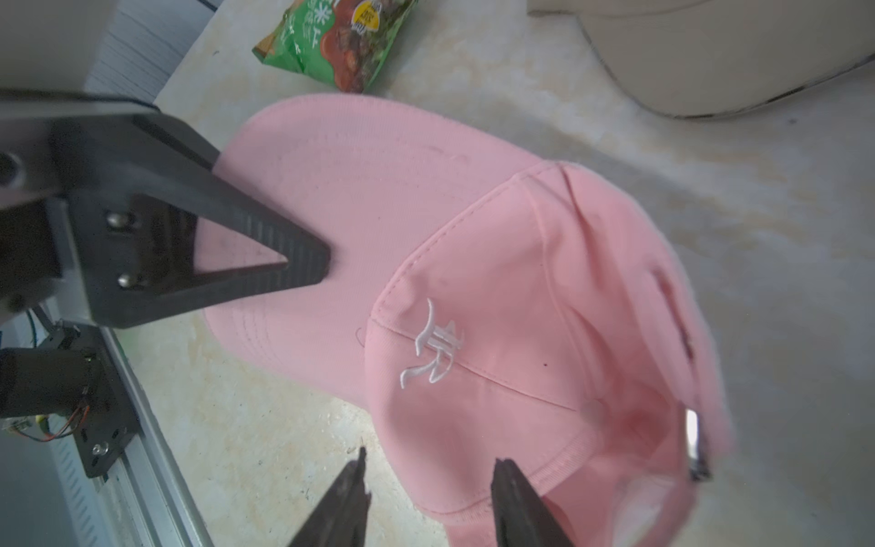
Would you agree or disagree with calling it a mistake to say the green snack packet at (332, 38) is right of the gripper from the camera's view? agree
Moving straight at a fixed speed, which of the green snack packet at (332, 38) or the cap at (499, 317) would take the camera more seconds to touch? the green snack packet
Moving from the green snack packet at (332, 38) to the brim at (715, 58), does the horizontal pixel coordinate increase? yes
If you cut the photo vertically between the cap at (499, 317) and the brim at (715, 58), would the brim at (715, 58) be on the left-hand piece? no
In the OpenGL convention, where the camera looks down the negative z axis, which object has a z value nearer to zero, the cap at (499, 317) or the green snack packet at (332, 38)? the cap
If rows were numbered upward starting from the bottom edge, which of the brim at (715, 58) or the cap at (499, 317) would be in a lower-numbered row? the cap
